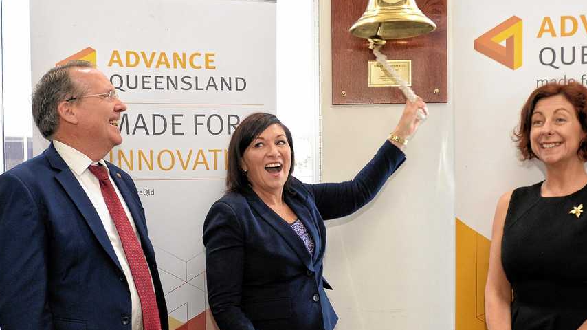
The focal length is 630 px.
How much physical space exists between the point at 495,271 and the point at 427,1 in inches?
44.3

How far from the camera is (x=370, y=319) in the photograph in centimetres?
260

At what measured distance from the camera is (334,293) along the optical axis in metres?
2.62

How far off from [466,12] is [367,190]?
78 cm

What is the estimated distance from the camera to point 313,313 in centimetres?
209

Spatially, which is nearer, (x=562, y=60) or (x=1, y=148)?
(x=562, y=60)

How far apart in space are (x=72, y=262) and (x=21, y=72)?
5.17 feet

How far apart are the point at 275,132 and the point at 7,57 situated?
62.0 inches

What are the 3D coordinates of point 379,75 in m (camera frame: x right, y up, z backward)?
(0.36, 0.37, -2.59)

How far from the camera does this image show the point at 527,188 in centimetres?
220

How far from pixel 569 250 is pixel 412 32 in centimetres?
102

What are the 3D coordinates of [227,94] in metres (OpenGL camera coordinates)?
(-0.26, 0.28, -2.56)

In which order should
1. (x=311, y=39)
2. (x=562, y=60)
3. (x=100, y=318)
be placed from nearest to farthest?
(x=100, y=318) → (x=562, y=60) → (x=311, y=39)

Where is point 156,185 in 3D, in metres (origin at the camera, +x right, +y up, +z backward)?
(-0.53, -0.08, -2.50)

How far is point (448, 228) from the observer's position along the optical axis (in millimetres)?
2550

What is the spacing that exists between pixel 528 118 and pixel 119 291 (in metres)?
1.47

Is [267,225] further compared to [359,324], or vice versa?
[359,324]

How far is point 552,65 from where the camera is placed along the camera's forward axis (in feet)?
7.56

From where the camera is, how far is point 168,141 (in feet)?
8.28

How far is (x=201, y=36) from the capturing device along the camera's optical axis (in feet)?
8.41

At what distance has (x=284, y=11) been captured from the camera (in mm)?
2957

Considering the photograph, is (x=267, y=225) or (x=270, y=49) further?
(x=270, y=49)

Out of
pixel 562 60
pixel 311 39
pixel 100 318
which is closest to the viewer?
pixel 100 318
